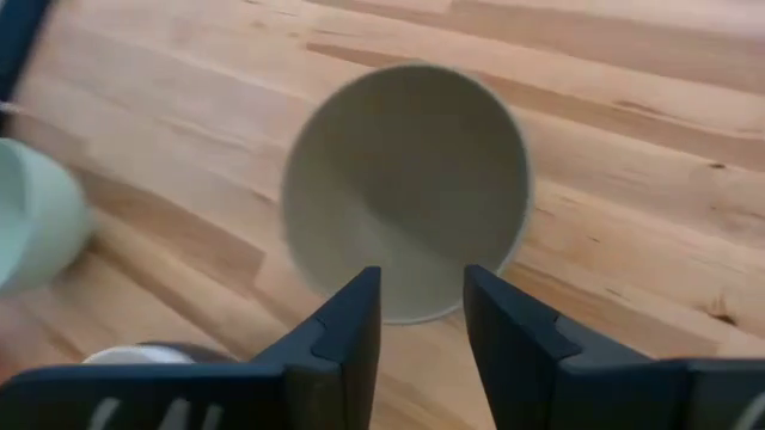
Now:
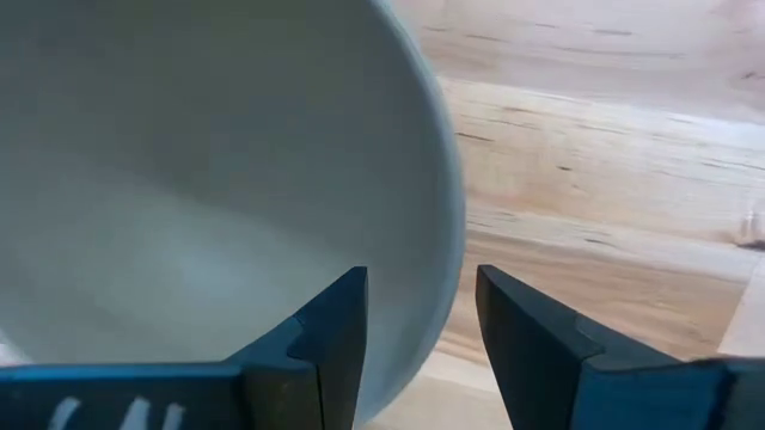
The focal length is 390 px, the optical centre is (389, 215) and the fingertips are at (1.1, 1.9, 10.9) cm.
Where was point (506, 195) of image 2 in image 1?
[557, 249]
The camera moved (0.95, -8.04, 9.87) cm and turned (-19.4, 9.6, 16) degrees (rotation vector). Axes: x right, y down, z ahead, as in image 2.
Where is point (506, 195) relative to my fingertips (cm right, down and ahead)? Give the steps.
Match in image 1: (557, 249)
Lens distortion: small
Corrected for the turn = (557, 249) rotated by (19.4, -9.6, -16) degrees = (475, 79)
Disparity in y = 79 − 195 = -116 px
Pixels from centre = 79 − 215 = -136 px
Depth = (focal length × move down − pixels from centre × move ahead) ÷ disparity = (390 × (-8.04) − (-136) × 9.87) ÷ (-116) = (-3135.6 − (-1342.32)) ÷ (-116) = -1793.28 ÷ (-116) = 15.5 cm
Right of the camera = (x − centre x) × depth ÷ focal length = (506 − 389) × 15.5 ÷ 390 = 4.7 cm
Down from the camera = (y − centre y) × depth ÷ focal length = (195 − 215) × 15.5 ÷ 390 = -0.8 cm
From the fingertips = (right, down, depth) − fingertips = (4.7, -0.8, 15.5) − (1.1, 1.9, 10.9) = (3.6, -2.7, 4.6) cm
Is that point where the fingertips would close? no
